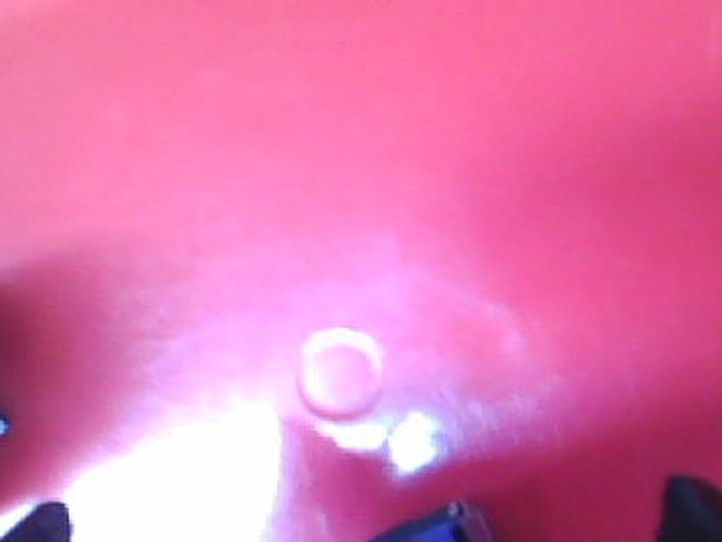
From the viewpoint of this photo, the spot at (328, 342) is 17 cm away.
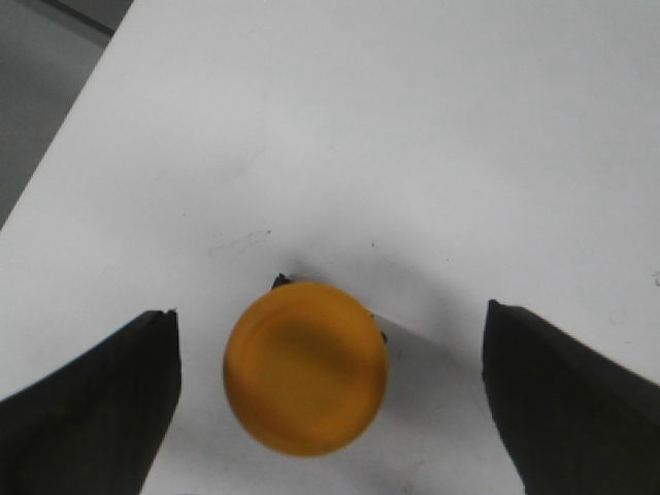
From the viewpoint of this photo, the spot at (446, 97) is 20 cm away.
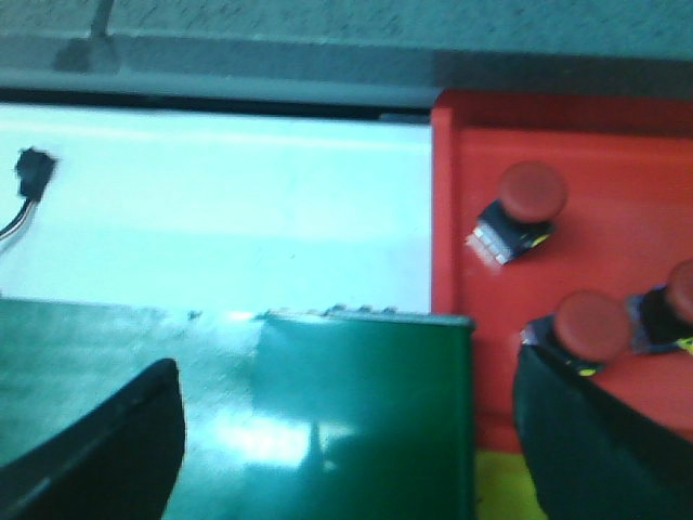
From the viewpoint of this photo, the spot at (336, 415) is 27 cm away.
